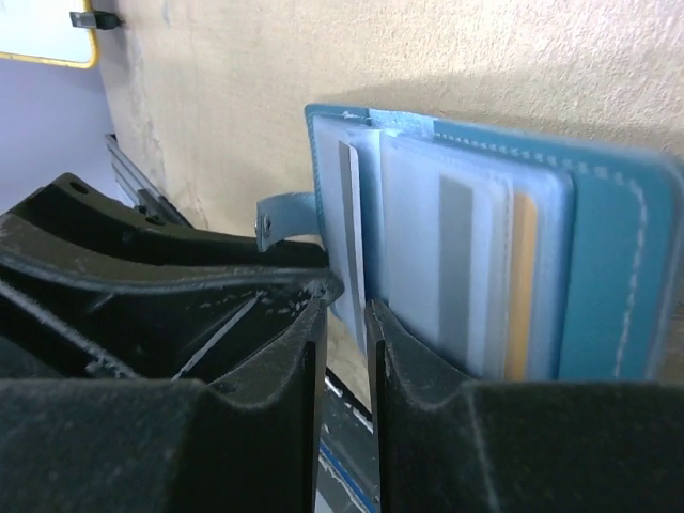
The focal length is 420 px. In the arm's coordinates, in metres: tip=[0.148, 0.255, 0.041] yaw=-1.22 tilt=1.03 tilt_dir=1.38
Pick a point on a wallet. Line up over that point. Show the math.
Wallet: pixel (524, 250)
Where the gripper would land: (372, 297)
Error right in the picture ~ 0.060 m
Error up in the picture ~ 0.041 m
Picture right, in the arm's axes = (cos(yaw), sin(yaw)) = (cos(-1.22), sin(-1.22)) = (0.344, -0.939)
Picture up, in the arm's axes = (-sin(yaw), cos(yaw)) = (0.939, 0.344)
Move = error right * picture right + error up * picture up = 0.060 * (0.344, -0.939) + 0.041 * (0.939, 0.344) = (0.059, -0.042) m
New position = tip + move = (0.148, 0.255) + (0.059, -0.042) = (0.207, 0.213) m
Distance to move = sqrt(0.059**2 + (-0.042)**2) = 0.072 m
Already lined up (within 0.02 m)? 0.072 >= 0.02, so no
